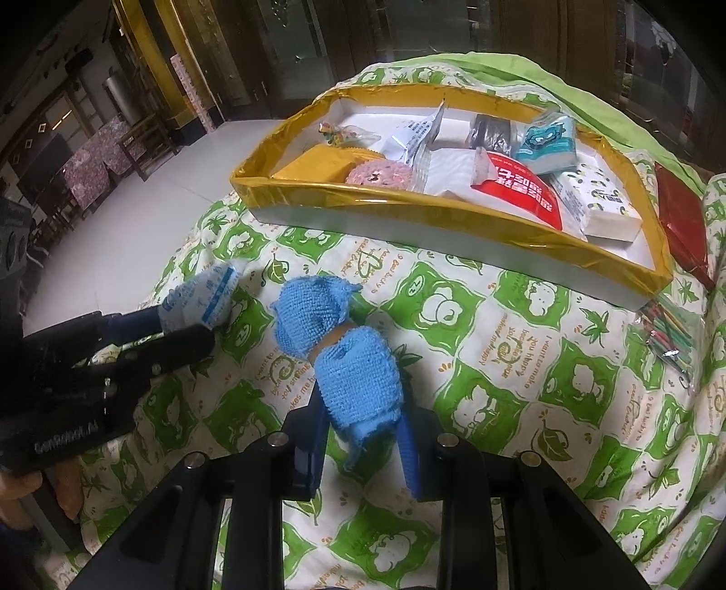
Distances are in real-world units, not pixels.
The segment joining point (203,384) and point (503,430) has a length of 6.5 inches.
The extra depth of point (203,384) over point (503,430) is 1.2 inches.
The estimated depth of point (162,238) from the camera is 45.1 inches.
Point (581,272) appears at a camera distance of 4.5 inches.
